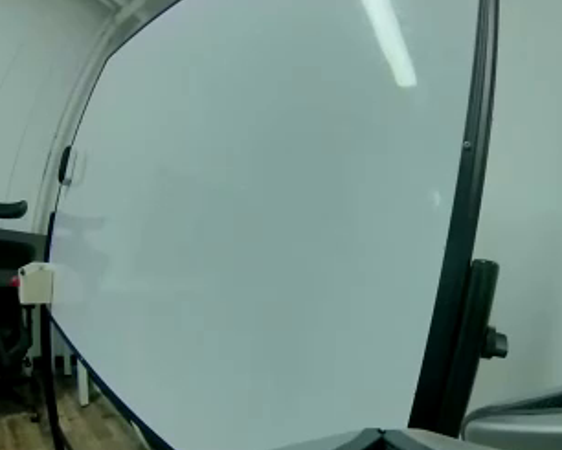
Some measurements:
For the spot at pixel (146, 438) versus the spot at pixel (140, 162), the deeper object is the spot at pixel (146, 438).
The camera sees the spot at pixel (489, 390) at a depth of 0.454 m.
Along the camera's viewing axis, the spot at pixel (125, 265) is 0.535 m out.
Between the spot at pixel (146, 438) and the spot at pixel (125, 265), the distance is 1.391 m.
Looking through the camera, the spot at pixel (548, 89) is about 0.552 m away.
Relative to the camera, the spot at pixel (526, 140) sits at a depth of 0.561 m.
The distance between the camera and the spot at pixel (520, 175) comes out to 0.549 m.
